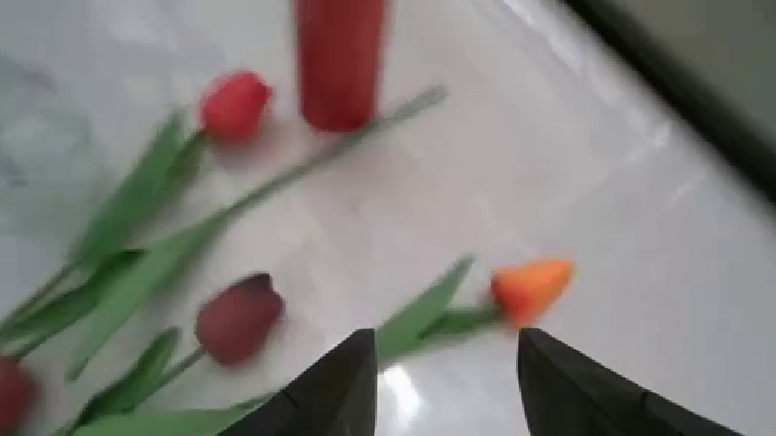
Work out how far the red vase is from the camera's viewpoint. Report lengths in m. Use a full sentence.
The depth of the red vase is 0.239 metres.

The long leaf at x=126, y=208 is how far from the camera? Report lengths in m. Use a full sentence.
In camera coordinates, the long leaf at x=126, y=208 has a depth of 0.263 metres.

